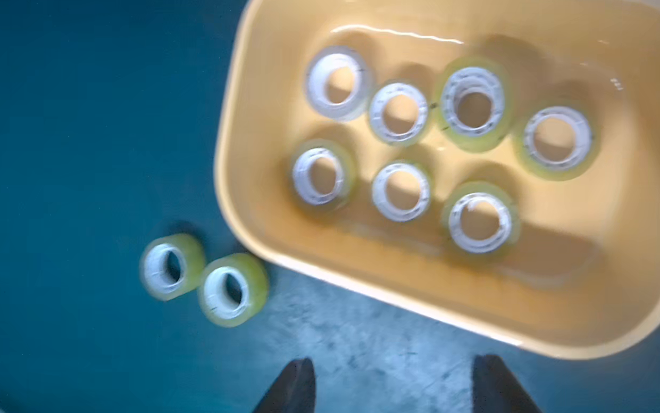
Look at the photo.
**Estimate the distance between the camera and the spot at pixel <592, 390>. Round it.**
Approx. 21 centimeters

**Less than 20 centimeters from the camera: is that where the spot at pixel <344, 193> is?**
No

**the spot at pixel <639, 68> or the spot at pixel <157, 85> nearer to camera**
The spot at pixel <639, 68>

